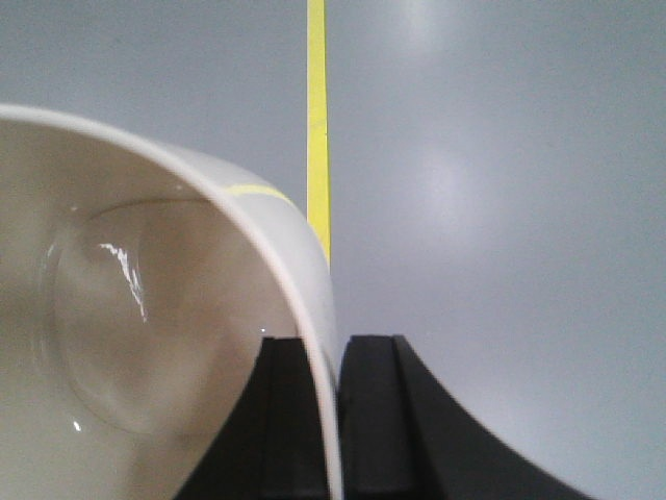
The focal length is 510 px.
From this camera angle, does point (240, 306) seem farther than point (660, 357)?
No

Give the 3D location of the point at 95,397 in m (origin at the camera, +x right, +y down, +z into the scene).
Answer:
(-0.085, 0.059, 0.186)

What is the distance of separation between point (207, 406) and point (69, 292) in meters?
0.063

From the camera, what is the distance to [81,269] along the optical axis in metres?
0.179

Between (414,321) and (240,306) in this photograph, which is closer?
(240,306)

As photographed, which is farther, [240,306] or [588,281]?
[588,281]

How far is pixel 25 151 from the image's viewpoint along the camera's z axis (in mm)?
133

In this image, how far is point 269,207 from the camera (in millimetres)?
120

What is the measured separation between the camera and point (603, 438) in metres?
1.206

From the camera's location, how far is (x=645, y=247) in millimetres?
1058

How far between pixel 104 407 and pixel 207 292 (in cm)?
5.5

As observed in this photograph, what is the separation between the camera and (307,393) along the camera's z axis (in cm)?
9.0

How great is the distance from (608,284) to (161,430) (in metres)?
1.222

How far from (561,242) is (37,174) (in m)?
1.216

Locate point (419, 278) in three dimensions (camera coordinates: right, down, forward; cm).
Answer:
(20.7, 10.8, 121.7)

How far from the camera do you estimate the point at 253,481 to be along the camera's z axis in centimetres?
7.1

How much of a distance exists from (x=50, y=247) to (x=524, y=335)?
1266 millimetres

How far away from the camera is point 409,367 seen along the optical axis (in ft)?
0.322

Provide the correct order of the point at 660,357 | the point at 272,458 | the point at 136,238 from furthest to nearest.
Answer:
1. the point at 660,357
2. the point at 136,238
3. the point at 272,458

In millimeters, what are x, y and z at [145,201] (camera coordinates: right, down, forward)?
(-62, -10, 172)

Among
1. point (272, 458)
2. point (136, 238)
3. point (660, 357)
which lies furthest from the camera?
point (660, 357)

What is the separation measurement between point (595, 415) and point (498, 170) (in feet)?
2.078

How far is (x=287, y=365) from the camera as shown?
9.7 cm
